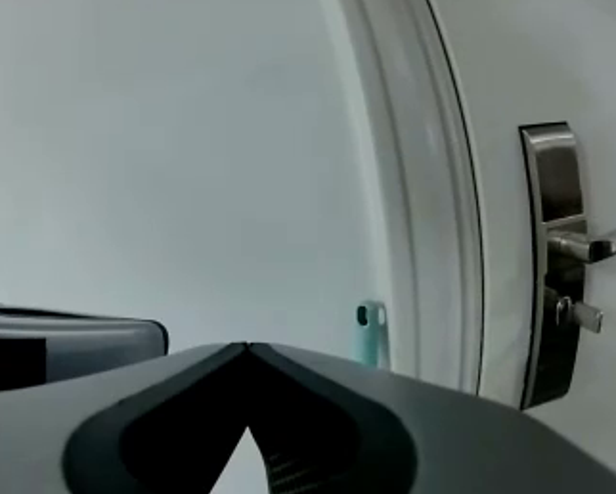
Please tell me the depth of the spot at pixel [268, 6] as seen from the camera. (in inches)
~10.4 in
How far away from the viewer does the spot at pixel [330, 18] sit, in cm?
~25.6 cm
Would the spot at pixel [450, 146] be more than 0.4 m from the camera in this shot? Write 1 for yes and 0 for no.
0
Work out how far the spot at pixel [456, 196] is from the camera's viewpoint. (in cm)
~28.7 cm
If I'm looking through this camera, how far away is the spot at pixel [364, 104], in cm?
~25.4 cm
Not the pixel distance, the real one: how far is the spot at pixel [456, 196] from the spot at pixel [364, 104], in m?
~0.133 m
